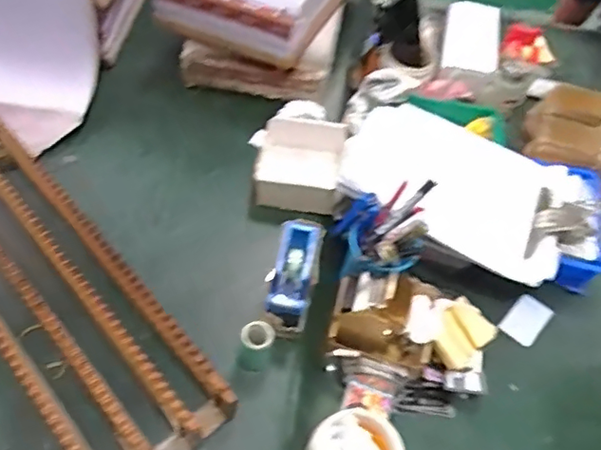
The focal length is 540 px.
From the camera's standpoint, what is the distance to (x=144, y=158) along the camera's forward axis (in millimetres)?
823

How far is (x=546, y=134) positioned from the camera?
0.938 metres

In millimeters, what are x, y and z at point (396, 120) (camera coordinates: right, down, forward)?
(149, -165, 886)

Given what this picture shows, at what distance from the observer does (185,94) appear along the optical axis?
93.4 centimetres

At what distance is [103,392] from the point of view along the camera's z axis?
1.791 feet

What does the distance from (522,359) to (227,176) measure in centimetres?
49.2

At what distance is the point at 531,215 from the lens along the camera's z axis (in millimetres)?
802

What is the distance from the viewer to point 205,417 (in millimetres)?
595

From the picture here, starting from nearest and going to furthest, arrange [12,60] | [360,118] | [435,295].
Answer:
[435,295], [360,118], [12,60]

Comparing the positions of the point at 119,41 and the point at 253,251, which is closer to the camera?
the point at 253,251

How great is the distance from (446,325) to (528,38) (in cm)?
63.4

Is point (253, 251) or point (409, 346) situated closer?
point (409, 346)

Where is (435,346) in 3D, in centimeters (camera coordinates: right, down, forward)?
(16.6, 15.2, 68.0)

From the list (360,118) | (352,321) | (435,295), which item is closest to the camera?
(352,321)

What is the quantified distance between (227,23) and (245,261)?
379mm

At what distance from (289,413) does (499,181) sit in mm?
472

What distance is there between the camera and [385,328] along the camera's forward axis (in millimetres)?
664

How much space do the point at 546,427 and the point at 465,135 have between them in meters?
0.445

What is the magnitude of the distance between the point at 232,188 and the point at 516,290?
43.9cm

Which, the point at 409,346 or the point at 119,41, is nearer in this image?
the point at 409,346

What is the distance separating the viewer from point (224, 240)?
0.766 meters

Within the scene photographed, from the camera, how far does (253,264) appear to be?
749 millimetres

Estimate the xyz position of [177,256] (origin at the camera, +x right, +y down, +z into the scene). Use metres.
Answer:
(-0.177, 0.046, 0.751)
